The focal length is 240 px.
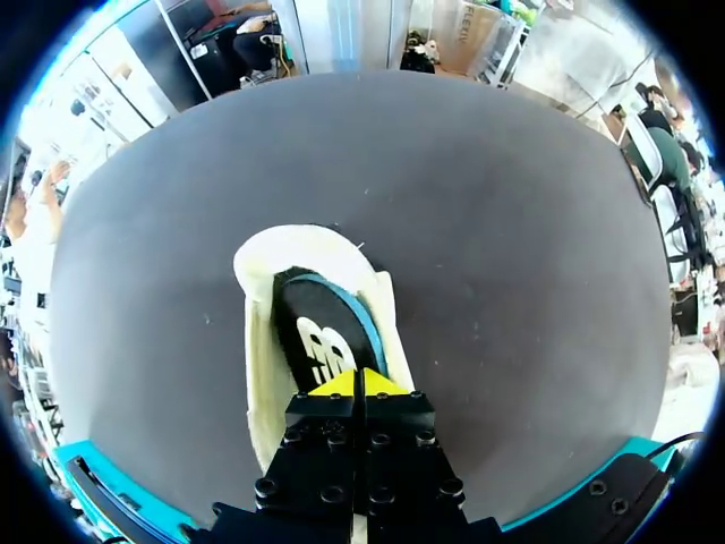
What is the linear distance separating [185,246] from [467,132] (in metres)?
0.35

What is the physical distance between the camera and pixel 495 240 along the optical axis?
0.659 ft

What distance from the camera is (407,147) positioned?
0.730 feet

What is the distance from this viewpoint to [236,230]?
0.21 metres

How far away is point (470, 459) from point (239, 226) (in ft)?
1.04

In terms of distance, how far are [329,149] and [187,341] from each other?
0.802 feet

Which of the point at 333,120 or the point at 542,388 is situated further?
the point at 333,120

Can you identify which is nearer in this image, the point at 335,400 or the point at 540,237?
the point at 335,400

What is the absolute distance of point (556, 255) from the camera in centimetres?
19.7

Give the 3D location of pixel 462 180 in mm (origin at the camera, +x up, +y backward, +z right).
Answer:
(98, -214, 104)

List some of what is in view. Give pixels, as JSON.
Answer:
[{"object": "white shoe", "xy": [266, 341]}]

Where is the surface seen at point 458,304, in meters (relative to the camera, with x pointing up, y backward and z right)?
(-0.023, -0.190, 0.083)

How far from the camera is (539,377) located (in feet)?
0.57

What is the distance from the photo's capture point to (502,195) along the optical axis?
21.1cm

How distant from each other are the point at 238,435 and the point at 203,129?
1.277ft

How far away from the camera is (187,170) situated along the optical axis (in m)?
0.23

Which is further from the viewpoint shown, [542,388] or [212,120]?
[212,120]

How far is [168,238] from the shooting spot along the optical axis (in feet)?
0.69
